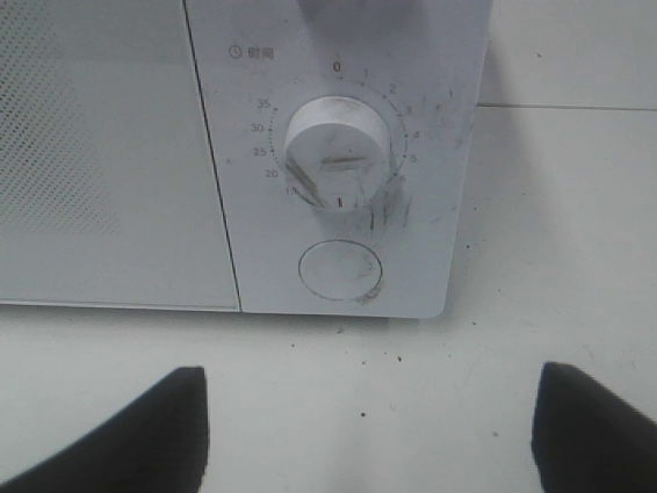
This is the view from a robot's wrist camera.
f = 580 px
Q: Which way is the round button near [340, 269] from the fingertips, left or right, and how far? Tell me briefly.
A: Approximately 1.0 centimetres to the left.
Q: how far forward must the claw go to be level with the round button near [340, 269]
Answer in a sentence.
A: That'd be 12.8 centimetres.
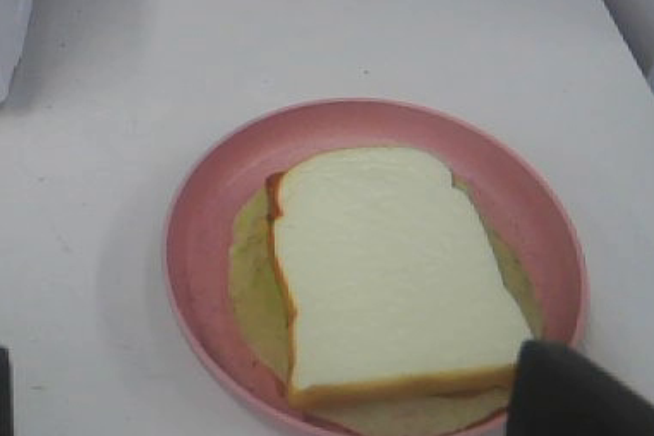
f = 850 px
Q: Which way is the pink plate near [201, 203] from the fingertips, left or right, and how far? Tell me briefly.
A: Approximately 2.4 centimetres to the left.
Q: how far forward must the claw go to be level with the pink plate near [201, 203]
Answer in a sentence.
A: That'd be 31.8 centimetres.
